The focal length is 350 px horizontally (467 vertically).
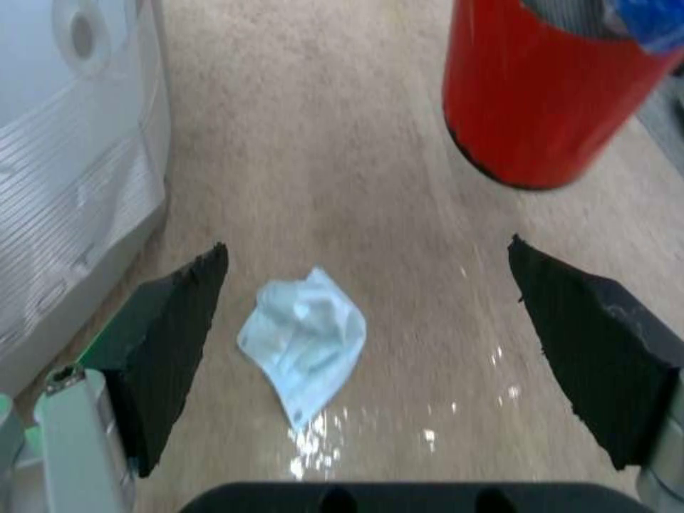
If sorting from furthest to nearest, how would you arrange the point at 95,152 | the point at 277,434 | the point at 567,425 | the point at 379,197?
the point at 379,197
the point at 567,425
the point at 277,434
the point at 95,152

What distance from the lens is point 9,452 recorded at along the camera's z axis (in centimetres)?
6.3

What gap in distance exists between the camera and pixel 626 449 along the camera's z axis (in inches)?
3.06

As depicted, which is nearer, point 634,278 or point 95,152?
point 95,152

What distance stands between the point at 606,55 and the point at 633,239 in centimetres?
41.3

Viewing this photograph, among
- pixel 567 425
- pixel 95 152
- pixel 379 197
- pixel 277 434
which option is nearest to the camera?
pixel 95 152

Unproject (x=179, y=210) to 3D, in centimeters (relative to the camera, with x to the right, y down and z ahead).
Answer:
(-17.9, -3.9, 37.9)

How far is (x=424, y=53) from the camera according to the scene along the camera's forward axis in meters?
0.671

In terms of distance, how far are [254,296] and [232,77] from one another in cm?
29.1

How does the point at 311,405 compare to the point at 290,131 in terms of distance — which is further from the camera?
the point at 290,131

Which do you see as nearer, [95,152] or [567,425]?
[95,152]

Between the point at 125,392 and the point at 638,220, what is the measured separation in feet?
2.364

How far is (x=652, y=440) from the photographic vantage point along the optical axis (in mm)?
74

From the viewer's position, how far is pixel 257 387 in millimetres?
307

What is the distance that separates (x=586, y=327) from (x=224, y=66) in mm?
542

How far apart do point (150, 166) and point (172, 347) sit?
229 mm

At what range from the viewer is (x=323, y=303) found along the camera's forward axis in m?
0.305

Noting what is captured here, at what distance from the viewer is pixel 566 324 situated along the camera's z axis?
94mm

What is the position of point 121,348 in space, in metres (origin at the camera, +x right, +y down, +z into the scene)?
(-0.048, 0.015, 0.074)

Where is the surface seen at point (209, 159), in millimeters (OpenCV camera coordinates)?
(-164, -90, 423)

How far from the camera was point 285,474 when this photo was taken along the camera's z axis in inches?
11.00

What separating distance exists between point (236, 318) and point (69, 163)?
16.5 centimetres

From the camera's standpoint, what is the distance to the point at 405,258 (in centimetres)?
41.5
